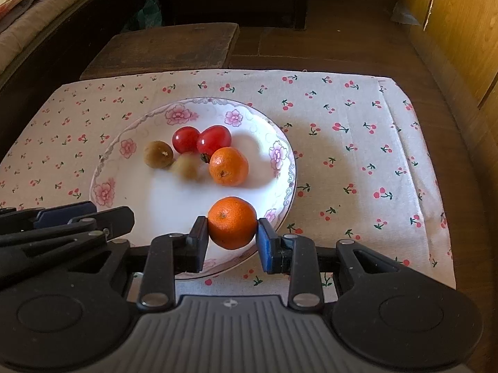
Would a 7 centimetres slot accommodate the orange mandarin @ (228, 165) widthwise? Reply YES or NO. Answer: YES
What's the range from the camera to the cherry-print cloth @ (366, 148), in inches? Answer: Around 9.6 inches.
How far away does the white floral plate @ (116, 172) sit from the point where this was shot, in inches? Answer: I'd say 9.5 inches.
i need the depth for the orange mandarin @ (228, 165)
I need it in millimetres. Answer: Roughly 215 millimetres from the viewpoint.
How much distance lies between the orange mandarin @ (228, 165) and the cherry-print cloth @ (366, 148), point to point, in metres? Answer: Just about 0.147 metres.
